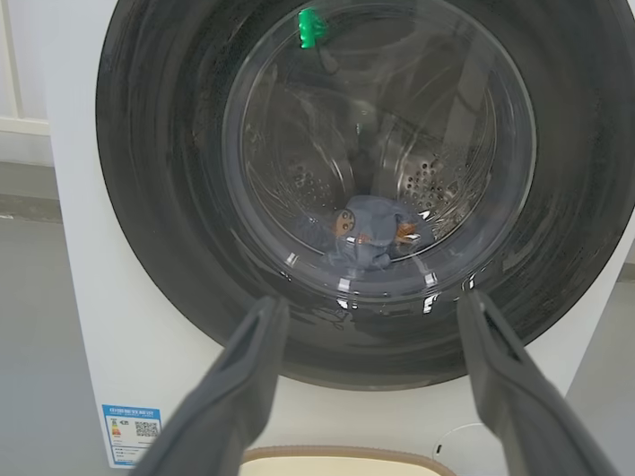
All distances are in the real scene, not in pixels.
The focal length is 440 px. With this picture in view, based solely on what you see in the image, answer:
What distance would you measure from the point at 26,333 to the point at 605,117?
3.026 ft

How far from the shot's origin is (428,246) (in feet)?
1.646

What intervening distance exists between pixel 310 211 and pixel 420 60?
19.5cm

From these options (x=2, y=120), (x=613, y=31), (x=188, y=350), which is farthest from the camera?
(x=2, y=120)

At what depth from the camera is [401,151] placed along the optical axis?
17.82 inches

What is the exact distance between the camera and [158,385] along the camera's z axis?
0.527 meters

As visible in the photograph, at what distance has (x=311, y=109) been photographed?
1.396 feet

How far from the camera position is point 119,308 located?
0.484 metres

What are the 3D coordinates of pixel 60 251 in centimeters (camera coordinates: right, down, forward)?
(-55.7, 2.9, 104.6)

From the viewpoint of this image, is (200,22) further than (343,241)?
No

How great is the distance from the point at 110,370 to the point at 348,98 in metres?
0.391

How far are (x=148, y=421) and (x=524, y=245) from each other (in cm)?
47.2

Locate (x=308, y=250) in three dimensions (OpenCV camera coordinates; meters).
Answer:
(-0.009, 0.014, 0.488)

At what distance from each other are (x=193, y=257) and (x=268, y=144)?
0.417 ft

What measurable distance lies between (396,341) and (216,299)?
18.3 centimetres

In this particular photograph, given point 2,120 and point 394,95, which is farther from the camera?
point 2,120

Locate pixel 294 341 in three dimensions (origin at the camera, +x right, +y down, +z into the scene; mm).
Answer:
(-22, 104, 456)

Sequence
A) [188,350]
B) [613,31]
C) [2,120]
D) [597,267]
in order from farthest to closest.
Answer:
1. [2,120]
2. [188,350]
3. [597,267]
4. [613,31]

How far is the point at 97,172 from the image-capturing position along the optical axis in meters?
0.425

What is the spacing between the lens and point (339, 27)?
362 mm

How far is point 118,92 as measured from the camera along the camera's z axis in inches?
14.18

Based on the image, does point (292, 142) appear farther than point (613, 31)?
Yes

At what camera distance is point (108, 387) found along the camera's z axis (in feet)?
1.747
